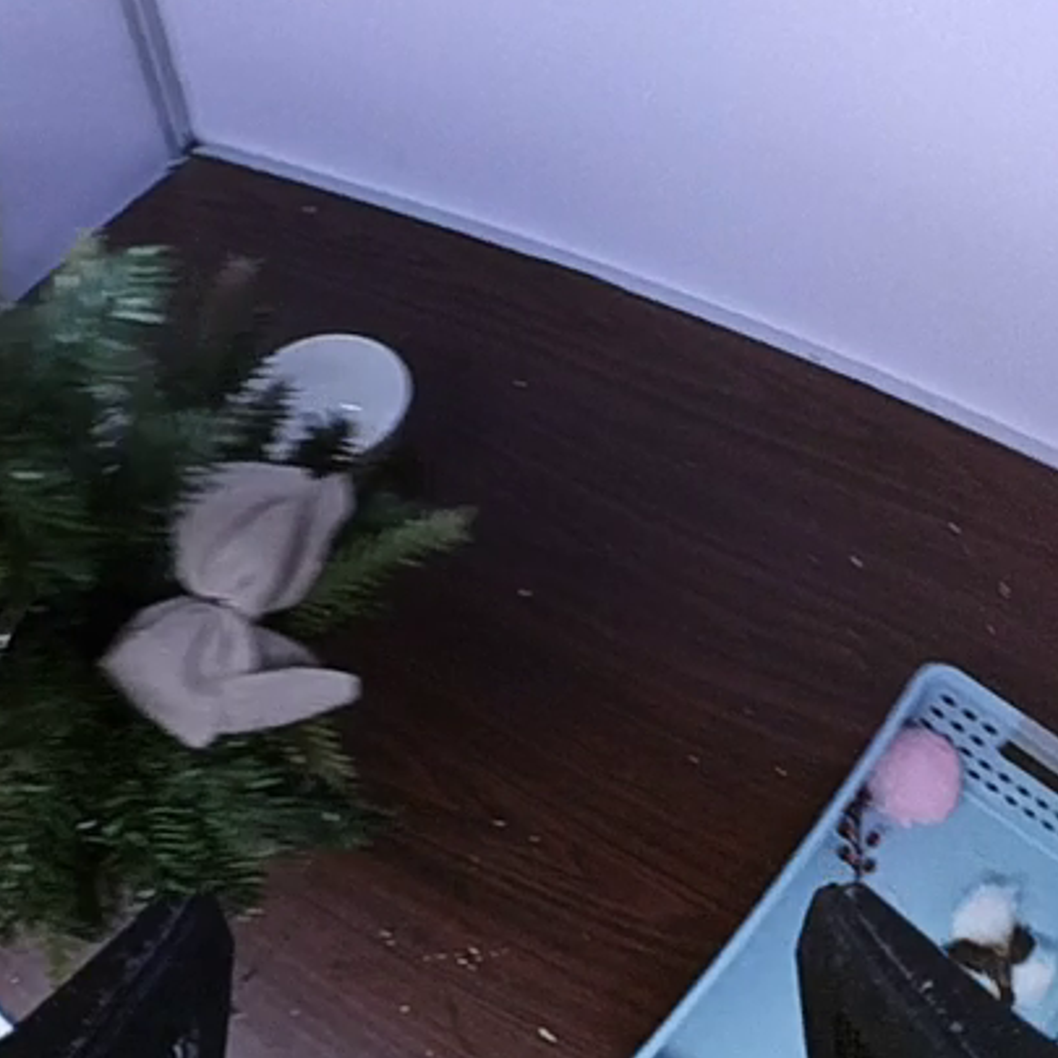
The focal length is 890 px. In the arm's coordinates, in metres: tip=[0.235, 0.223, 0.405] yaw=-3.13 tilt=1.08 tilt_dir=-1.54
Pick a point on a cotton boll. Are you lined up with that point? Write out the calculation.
Cotton boll: at (986, 920)
Going straight down, the gripper lands at: (545, 1041)
Gap right in the image ≈ 0.247 m
Gap up in the image ≈ 0.036 m
Image right, in the arm's axes = (cos(yaw), sin(yaw)) = (cos(-3.13), sin(-3.13)) = (-1.000, -0.012)
Image up, in the arm's axes = (-sin(yaw), cos(yaw)) = (0.012, -1.000)
Move = gap right × image right + gap up × image up = 0.247 × (-1.000, -0.012) + 0.036 × (0.012, -1.000) = (-0.247, -0.039) m
New position = tip + move = (0.235, 0.223) + (-0.247, -0.039) = (-0.012, 0.184) m
Length of the move = √((-0.247)² + (-0.039)²) = 0.250 m
Lined up (within 0.02 m)? 0.250 ≥ 0.02, so no
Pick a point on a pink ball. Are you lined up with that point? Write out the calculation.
Pink ball: at (915, 779)
Going straight down, the gripper lands at: (545, 1041)
Gap right in the image ≈ 0.209 m
Gap up in the image ≈ 0.121 m
Image right, in the arm's axes = (cos(yaw), sin(yaw)) = (cos(-3.13), sin(-3.13)) = (-1.000, -0.012)
Image up, in the arm's axes = (-sin(yaw), cos(yaw)) = (0.012, -1.000)
Move = gap right × image right + gap up × image up = 0.209 × (-1.000, -0.012) + 0.121 × (0.012, -1.000) = (-0.208, -0.124) m
New position = tip + move = (0.235, 0.223) + (-0.208, -0.124) = (0.027, 0.099) m
Length of the move = √((-0.208)² + (-0.124)²) = 0.242 m
Lined up (within 0.02 m)? 0.242 ≥ 0.02, so no
